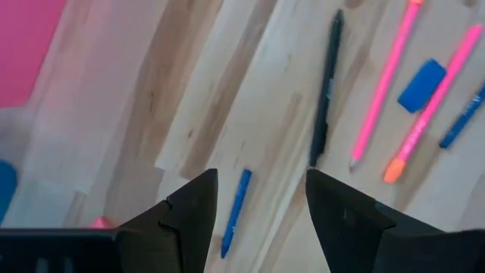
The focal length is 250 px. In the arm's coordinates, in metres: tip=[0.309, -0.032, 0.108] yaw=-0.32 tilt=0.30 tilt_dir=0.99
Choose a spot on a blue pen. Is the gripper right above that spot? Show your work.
Blue pen: at (246, 173)
Spot straight below the gripper: (245, 152)
Offset right in the image: about 0.001 m
Offset up in the image: about -0.020 m
Image right, in the arm's axes = (cos(yaw), sin(yaw)) = (cos(-0.32), sin(-0.32)) = (0.949, -0.315)
Image up, in the arm's axes = (-sin(yaw), cos(yaw)) = (0.315, 0.949)
Move = offset right * image right + offset up * image up = 0.001 * (0.949, -0.315) + (-0.020) * (0.315, 0.949) = (-0.005, -0.019) m
Goal = tip + move = (0.309, -0.032) + (-0.005, -0.019) = (0.304, -0.051) m
Distance to move = sqrt((-0.005)^2 + (-0.019)^2) = 0.01965 m
Lined up (within 0.02 m)? 0.01965 < 0.02, so yes
